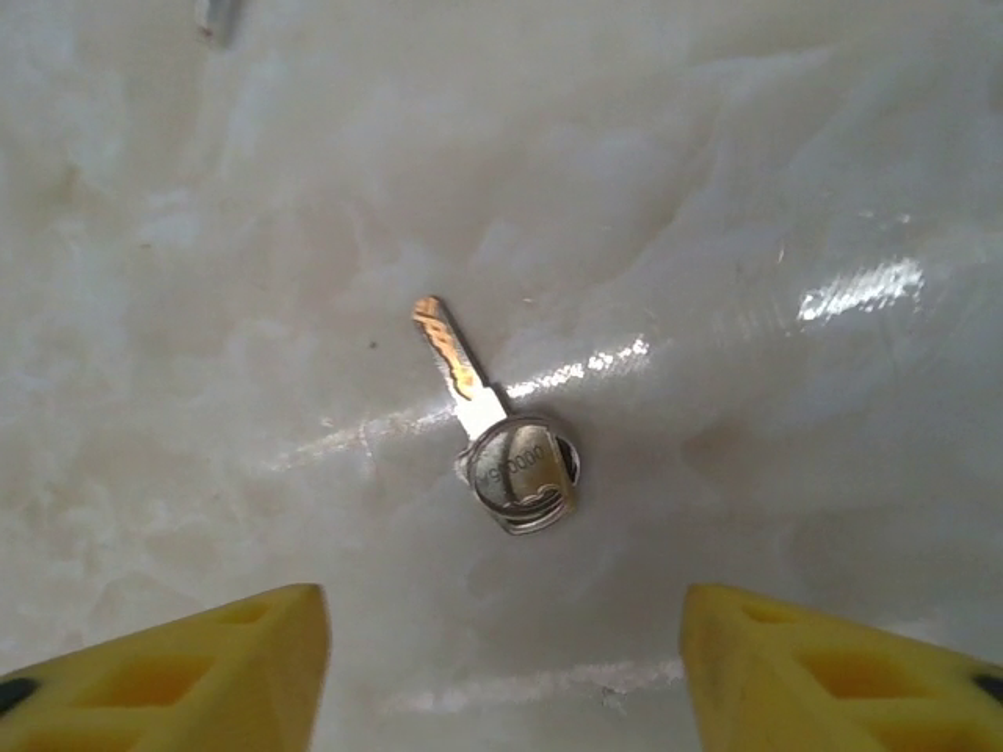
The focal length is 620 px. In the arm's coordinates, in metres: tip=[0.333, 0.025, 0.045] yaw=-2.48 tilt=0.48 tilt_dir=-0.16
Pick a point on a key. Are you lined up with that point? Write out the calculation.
Key: at (502, 455)
Spot straight below the gripper: (562, 536)
Gap right in the picture ≈ -0.013 m
Gap up in the picture ≈ 0.016 m
Picture right, in the arm's axes = (cos(yaw), sin(yaw)) = (cos(-2.48), sin(-2.48)) = (-0.789, -0.614)
Picture up, in the arm's axes = (-sin(yaw), cos(yaw)) = (0.614, -0.789)
Move = gap right · picture right + gap up · picture up = -0.013 · (-0.789, -0.614) + 0.016 · (0.614, -0.789) = (0.020, -0.005) m
New position = tip + move = (0.333, 0.025) + (0.020, -0.005) = (0.353, 0.020) m
Distance to move = √(0.020² + (-0.005)²) = 0.021 m
Lined up (within 0.02 m)? 0.021 ≥ 0.02, so no
